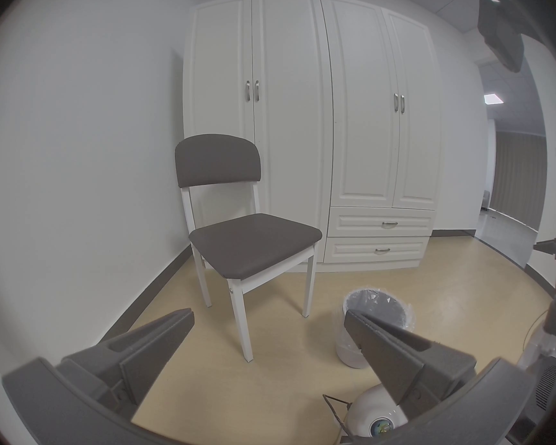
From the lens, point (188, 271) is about 1044 millimetres away.
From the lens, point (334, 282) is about 965 millimetres away.
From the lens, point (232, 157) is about 675 millimetres away.
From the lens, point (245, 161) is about 718 millimetres away.
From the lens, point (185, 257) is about 1152 millimetres away.
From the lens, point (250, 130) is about 783 millimetres away.
